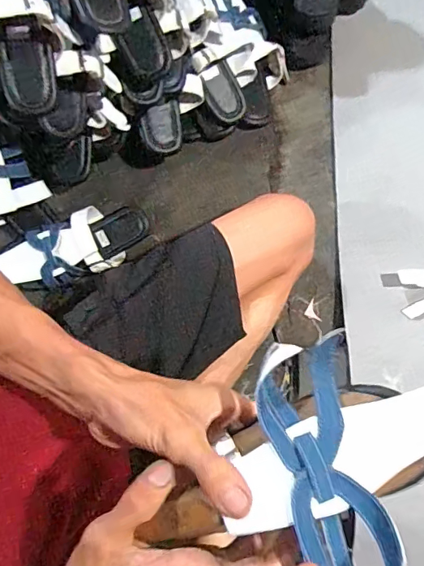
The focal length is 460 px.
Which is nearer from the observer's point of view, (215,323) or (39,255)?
(215,323)

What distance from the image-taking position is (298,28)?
785mm

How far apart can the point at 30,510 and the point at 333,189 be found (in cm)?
62.4

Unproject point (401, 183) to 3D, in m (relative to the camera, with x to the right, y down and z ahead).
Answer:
(0.320, -0.166, 0.757)

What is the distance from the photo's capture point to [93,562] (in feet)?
0.92

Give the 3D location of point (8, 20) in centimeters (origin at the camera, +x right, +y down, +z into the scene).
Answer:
(-19.2, -25.0, 47.4)

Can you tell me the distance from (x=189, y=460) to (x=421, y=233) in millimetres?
604

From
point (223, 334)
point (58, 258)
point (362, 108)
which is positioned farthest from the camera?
point (362, 108)

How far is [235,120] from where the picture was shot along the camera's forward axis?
2.483ft

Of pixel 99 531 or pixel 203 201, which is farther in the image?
pixel 203 201

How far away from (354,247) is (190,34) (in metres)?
0.39

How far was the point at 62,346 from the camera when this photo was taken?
34.3 cm

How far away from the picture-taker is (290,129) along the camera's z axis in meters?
0.79

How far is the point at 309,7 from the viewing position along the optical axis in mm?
774

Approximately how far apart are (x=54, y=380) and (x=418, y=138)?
0.71 meters

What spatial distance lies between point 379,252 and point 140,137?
0.41 m

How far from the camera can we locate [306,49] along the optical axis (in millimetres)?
796

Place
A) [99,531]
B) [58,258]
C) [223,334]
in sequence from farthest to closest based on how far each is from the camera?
[58,258] > [223,334] > [99,531]

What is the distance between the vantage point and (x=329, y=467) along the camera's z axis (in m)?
0.30

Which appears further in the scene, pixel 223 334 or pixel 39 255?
pixel 39 255

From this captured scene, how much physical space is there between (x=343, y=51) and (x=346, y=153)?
0.18m

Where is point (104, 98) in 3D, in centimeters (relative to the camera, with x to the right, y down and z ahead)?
(-14.2, -24.6, 64.9)

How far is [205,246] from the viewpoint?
62.8cm
